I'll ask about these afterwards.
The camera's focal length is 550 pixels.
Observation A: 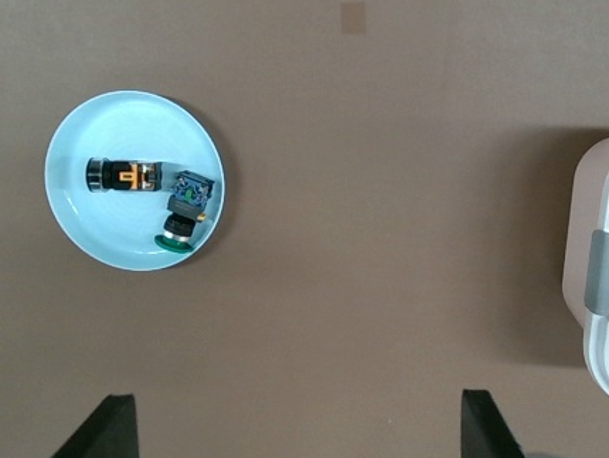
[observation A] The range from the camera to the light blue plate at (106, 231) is 59 cm.
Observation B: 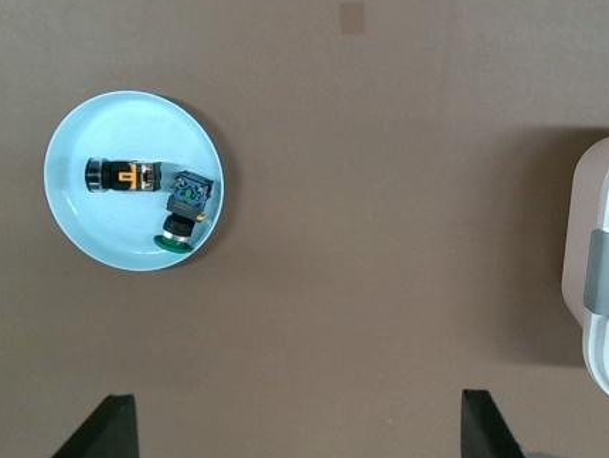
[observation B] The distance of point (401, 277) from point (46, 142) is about 40 cm.
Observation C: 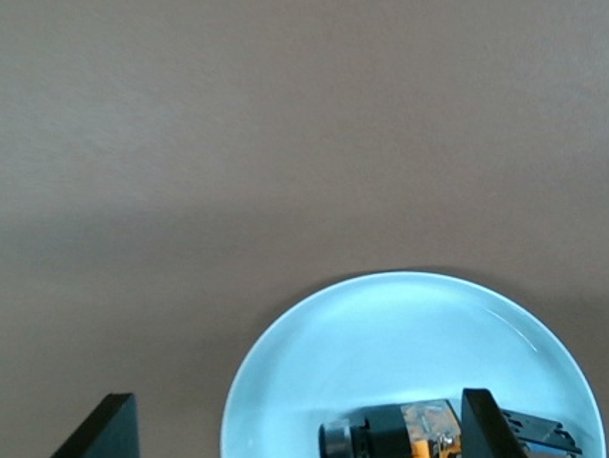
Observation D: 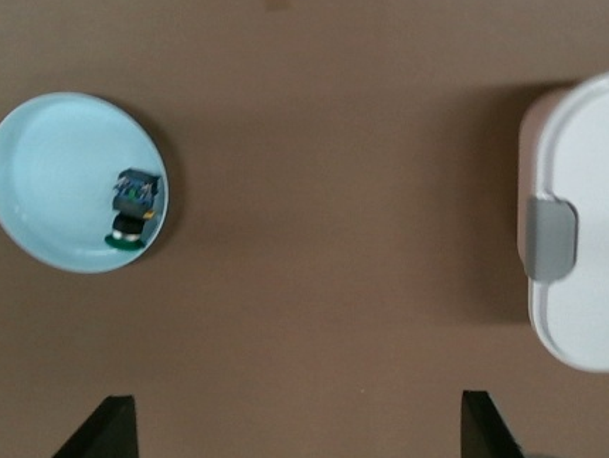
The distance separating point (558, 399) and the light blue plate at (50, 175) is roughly 61 cm.
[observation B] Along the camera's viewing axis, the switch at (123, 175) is 54 cm out.
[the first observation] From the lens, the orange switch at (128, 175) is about 54 cm away.
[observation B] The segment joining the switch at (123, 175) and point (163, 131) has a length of 6 cm.
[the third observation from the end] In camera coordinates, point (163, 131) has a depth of 56 cm.
